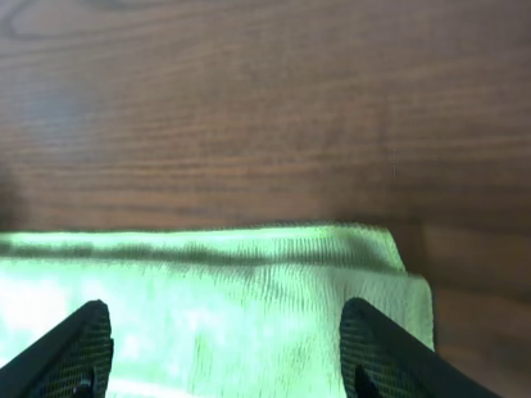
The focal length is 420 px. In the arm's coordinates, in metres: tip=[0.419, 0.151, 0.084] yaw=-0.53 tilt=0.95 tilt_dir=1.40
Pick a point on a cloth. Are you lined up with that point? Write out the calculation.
Cloth: pixel (225, 298)
Spot straight below the gripper: (308, 350)
Gap right in the image ≈ -0.034 m
Gap up in the image ≈ 0.022 m
Image right, in the arm's axes = (cos(yaw), sin(yaw)) = (cos(-0.53), sin(-0.53)) = (0.863, -0.506)
Image up, in the arm's axes = (-sin(yaw), cos(yaw)) = (0.506, 0.863)
Move = gap right × image right + gap up × image up = -0.034 × (0.863, -0.506) + 0.022 × (0.506, 0.863) = (-0.018, 0.036) m
Goal = tip + move = (0.419, 0.151) + (-0.018, 0.036) = (0.401, 0.187) m
Length of the move = √((-0.018)² + 0.036²) = 0.040 m
Lined up (within 0.02 m)? 0.040 ≥ 0.02, so no
